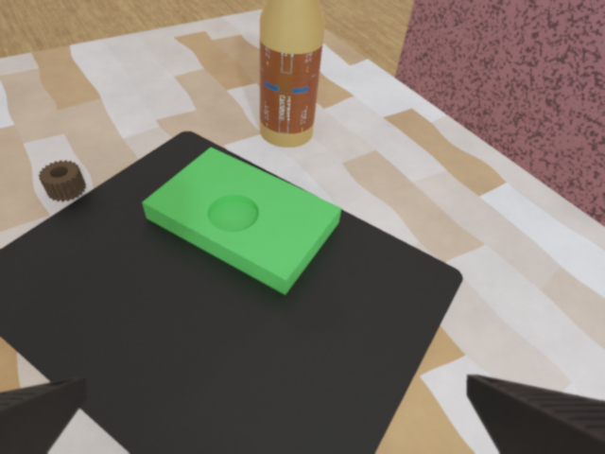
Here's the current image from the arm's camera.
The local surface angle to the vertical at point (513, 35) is 0°.
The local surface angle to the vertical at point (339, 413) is 90°.
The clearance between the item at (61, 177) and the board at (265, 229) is 58 millimeters.
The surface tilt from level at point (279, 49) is 89°.
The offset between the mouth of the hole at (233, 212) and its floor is 7 millimeters.
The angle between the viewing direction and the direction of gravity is 42°.
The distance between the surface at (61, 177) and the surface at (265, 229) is 156 millimeters.
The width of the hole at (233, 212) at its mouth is 36 millimeters.
